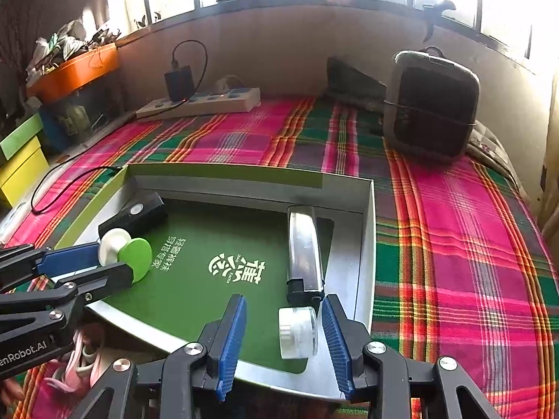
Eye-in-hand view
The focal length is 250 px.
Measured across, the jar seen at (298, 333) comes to 1.9 cm.
